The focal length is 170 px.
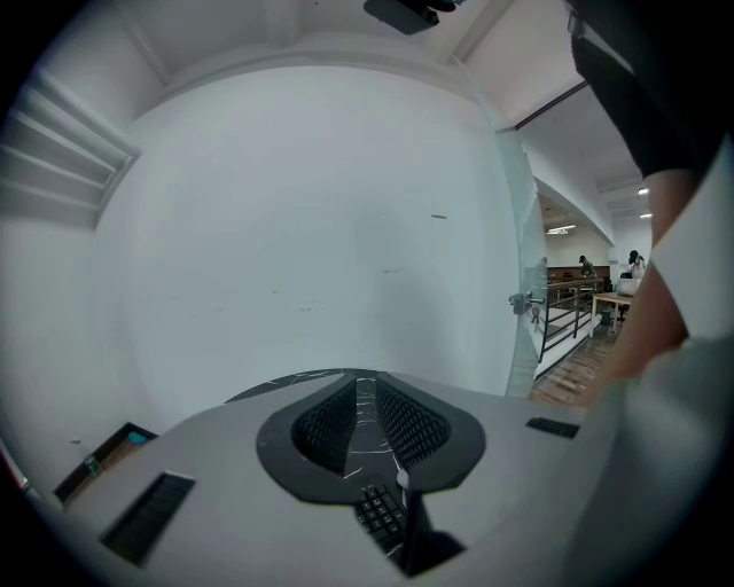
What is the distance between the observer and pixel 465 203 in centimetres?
80.0

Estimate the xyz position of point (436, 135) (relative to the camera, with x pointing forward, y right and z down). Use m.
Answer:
(0.735, 0.408, -0.871)

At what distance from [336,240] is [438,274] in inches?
20.01

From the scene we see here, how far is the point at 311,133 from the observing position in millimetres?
625

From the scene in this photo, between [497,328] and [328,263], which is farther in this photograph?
[497,328]

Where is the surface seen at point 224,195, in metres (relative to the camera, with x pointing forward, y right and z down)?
(0.583, -0.614, -0.421)

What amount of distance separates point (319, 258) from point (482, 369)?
45.43 inches

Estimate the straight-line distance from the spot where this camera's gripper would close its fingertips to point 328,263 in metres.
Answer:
0.640

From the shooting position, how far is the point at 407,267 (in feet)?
2.536

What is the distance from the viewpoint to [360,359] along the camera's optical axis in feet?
2.511

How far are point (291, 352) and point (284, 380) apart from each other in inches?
4.80

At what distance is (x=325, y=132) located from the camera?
0.636 m

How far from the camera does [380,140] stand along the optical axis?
0.688m

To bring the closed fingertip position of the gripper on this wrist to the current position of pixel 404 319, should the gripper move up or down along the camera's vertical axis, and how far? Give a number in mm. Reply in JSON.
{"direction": "down", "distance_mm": 80}

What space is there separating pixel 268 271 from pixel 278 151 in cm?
54.8

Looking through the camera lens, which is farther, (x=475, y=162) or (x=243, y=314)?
(x=475, y=162)

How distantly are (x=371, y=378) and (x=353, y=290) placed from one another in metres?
0.376

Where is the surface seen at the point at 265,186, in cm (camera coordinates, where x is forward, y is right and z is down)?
(62.0, -42.1, -45.0)

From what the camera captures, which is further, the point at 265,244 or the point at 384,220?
the point at 384,220

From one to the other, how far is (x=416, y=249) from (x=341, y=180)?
0.461 metres

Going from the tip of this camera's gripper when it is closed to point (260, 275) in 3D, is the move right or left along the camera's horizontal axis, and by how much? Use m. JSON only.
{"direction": "left", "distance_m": 0.434}

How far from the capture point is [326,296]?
2.355ft

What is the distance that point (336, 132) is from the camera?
64.6cm

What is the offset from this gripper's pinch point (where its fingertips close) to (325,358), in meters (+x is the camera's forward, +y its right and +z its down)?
(0.627, -0.180, 0.250)

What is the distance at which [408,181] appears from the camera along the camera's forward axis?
73.5cm
